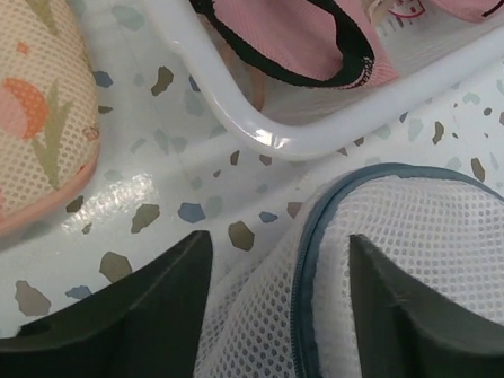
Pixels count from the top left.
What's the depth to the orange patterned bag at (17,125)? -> Around 19.4 centimeters.
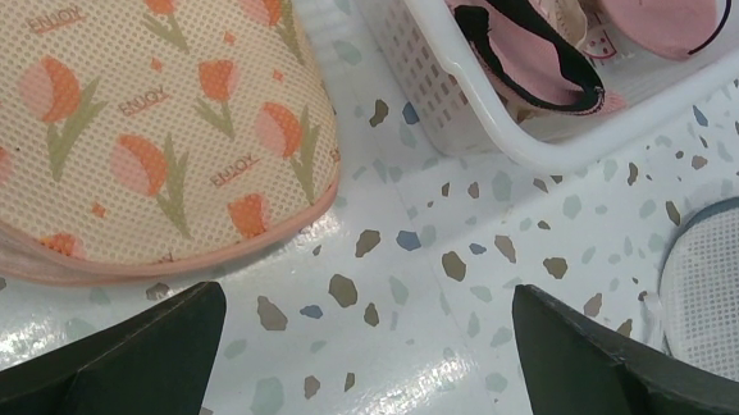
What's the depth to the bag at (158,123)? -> Around 22.7 centimeters.
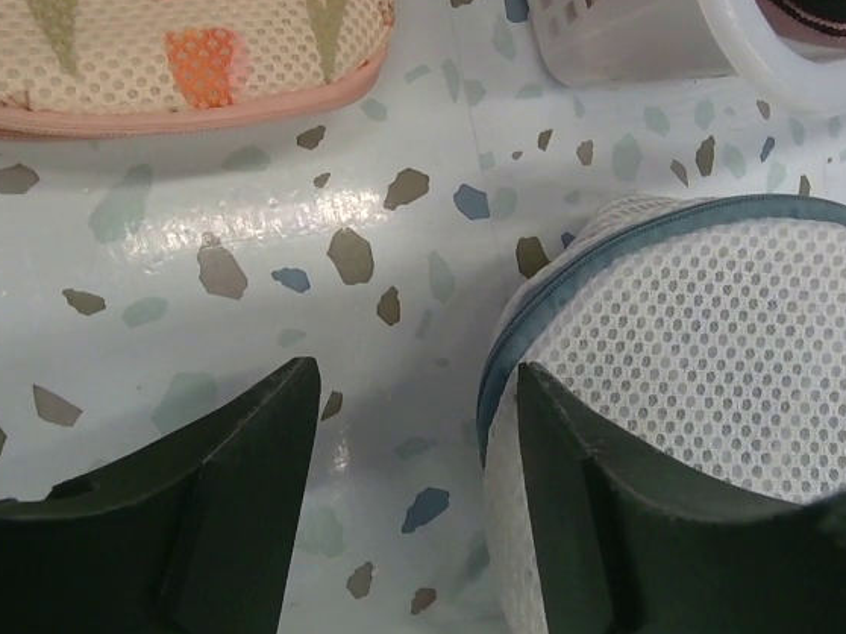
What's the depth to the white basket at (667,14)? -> Around 15.5 centimeters.
